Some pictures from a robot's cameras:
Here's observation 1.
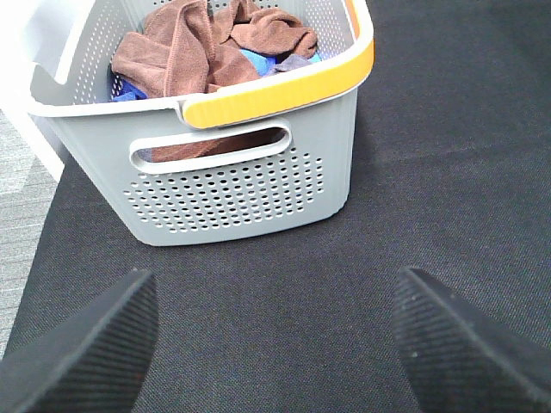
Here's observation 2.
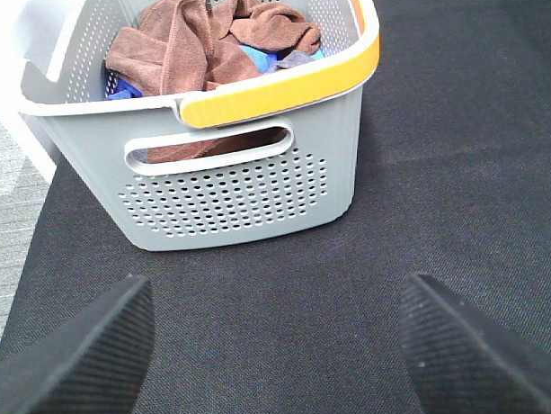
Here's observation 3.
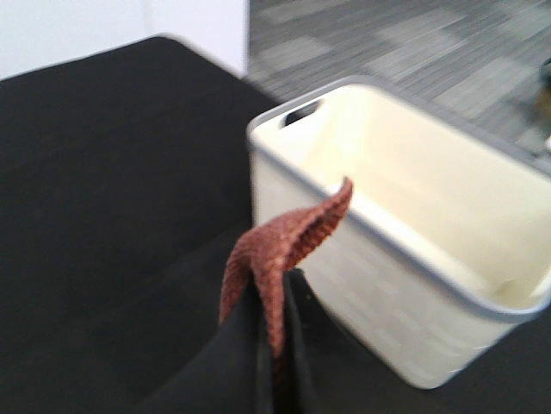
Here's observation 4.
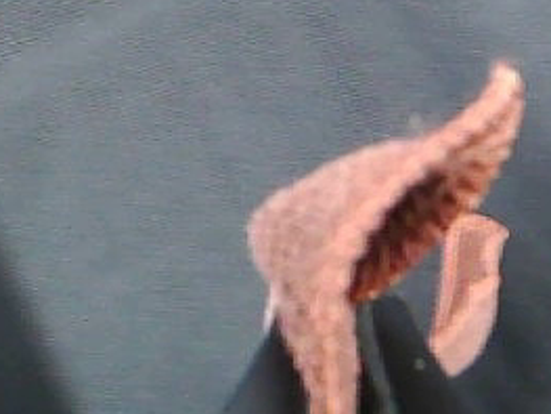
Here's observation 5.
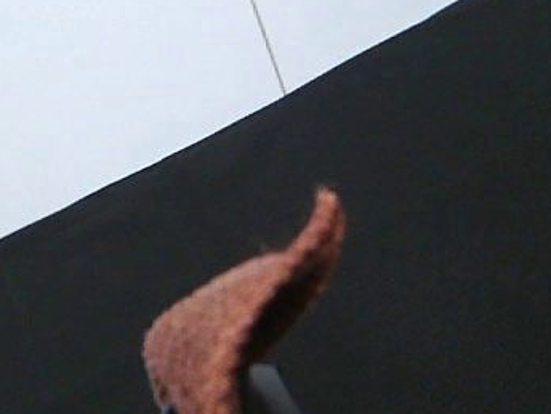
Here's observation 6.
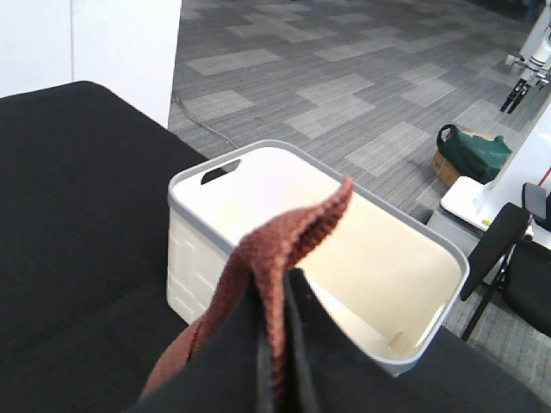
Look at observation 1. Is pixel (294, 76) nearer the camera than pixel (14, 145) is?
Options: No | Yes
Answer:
Yes
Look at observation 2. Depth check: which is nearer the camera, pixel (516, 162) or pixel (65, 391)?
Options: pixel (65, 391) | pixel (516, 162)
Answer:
pixel (65, 391)
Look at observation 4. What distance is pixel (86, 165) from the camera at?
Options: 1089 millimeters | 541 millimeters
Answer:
541 millimeters
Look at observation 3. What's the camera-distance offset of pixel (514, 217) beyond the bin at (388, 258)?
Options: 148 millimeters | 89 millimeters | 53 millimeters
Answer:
148 millimeters
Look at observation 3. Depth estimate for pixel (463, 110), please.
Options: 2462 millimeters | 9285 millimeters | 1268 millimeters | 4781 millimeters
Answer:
2462 millimeters
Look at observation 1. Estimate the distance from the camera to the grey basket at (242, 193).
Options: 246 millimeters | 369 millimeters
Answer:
369 millimeters
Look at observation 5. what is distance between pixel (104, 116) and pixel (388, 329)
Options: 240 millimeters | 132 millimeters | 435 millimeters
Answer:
435 millimeters
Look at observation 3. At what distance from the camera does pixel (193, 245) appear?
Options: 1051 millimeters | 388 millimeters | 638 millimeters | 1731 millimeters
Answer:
638 millimeters
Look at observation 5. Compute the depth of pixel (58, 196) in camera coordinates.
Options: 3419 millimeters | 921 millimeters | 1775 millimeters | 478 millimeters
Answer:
921 millimeters
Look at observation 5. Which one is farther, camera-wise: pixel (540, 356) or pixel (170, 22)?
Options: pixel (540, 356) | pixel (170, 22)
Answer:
pixel (170, 22)
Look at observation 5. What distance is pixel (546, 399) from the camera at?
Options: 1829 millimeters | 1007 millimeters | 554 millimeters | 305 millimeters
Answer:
554 millimeters
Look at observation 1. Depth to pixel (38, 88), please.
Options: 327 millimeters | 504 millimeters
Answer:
327 millimeters
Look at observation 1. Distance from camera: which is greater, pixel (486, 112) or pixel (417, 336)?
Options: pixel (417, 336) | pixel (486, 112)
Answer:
pixel (486, 112)
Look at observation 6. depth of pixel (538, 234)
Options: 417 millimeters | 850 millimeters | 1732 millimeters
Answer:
1732 millimeters
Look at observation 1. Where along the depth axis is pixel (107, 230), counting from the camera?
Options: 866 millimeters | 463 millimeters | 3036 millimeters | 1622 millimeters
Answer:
463 millimeters
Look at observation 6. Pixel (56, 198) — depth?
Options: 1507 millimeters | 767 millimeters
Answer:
767 millimeters
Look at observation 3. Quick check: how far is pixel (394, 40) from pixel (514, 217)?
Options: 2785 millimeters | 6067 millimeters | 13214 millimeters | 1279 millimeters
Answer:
2785 millimeters
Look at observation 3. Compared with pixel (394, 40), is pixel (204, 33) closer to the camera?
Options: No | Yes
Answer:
Yes
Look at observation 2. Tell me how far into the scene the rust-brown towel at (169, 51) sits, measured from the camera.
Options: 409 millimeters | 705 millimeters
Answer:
409 millimeters
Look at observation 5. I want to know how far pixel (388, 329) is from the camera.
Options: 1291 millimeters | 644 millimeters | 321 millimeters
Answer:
644 millimeters
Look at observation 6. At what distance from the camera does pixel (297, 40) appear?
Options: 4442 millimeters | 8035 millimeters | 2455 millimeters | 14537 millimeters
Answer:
4442 millimeters
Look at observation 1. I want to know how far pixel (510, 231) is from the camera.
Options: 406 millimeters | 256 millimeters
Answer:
406 millimeters
